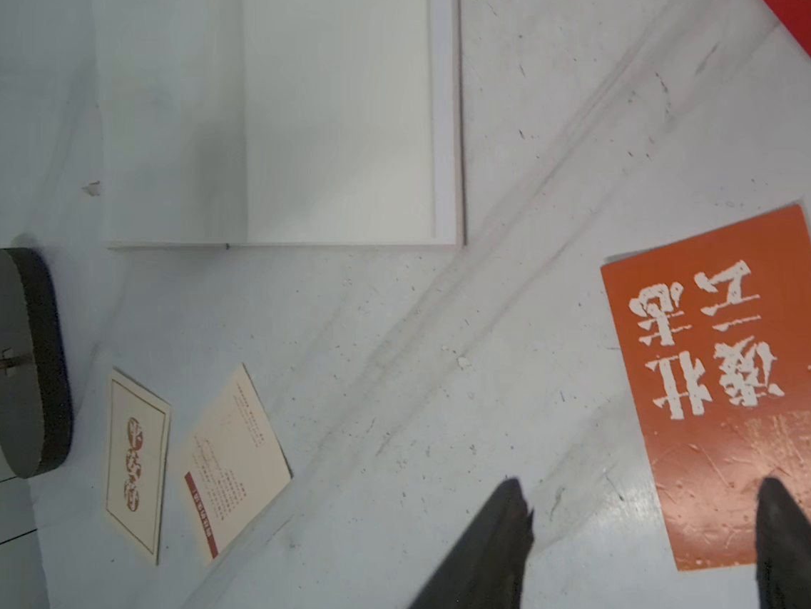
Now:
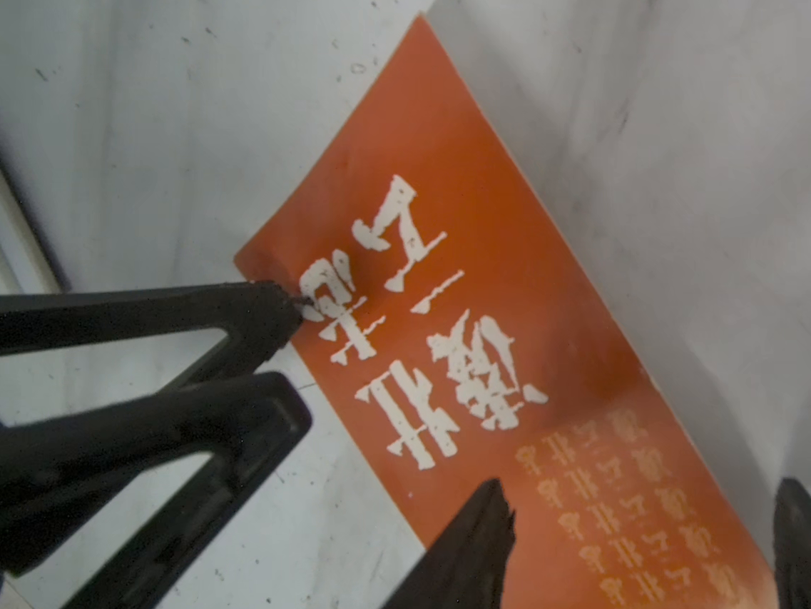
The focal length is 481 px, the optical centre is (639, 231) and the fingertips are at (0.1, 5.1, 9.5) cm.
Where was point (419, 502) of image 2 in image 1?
[660, 438]
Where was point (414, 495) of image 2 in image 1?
[658, 433]
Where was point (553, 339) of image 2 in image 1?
[803, 364]
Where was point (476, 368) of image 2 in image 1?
[742, 367]
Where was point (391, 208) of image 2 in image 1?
[729, 274]
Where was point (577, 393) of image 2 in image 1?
[805, 395]
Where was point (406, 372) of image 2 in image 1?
[689, 359]
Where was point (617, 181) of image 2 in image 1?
out of view
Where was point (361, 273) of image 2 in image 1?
[687, 299]
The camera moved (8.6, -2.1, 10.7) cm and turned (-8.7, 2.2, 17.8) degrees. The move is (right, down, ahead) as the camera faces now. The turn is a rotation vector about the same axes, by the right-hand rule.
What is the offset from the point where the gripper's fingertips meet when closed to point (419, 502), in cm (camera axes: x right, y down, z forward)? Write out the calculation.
Match in image 1: (660, 438)
Lens distortion: small
With the camera's turn undone = (660, 438) rotated by (8.7, -2.2, -17.8) degrees = (689, 344)
Shift in x = 689 - 419 = 270 px
Pixels from centre = 689 - 639 = 50 px
Depth = (focal length × move right - pixels from centre × move ahead) / shift = (481 × 8.6 - 50 × 10.7) / 270 = (4136.6 - 535) / 270 = 3601.6 / 270 = 13.3 cm
Right of the camera ≈ -6.1 cm
Down from the camera ≈ 7.0 cm
From the fingertips = (right, down, depth) - fingertips = (-6.1, 7.0, 13.3) - (0.1, 5.1, 9.5) = (-6.2, 1.9, 3.8) cm
Between the fingers? no
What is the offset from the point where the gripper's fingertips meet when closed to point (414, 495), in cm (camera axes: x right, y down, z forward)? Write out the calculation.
Match in image 1: (658, 433)
Lens distortion: small
With the camera's turn undone = (658, 433) rotated by (8.7, -2.2, -17.8) degrees = (686, 341)
Shift in x = 686 - 414 = 272 px
Pixels from centre = 686 - 639 = 47 px
Depth = (focal length × move right - pixels from centre × move ahead) / shift = (481 × 8.6 - 47 × 10.7) / 272 = (4136.6 - 502.9) / 272 = 3633.7 / 272 = 13.4 cm
Right of the camera ≈ -6.3 cm
Down from the camera ≈ 6.9 cm
From the fingertips = (right, down, depth) - fingertips = (-6.3, 6.9, 13.4) - (0.1, 5.1, 9.5) = (-6.4, 1.8, 3.9) cm
Between the fingers? no
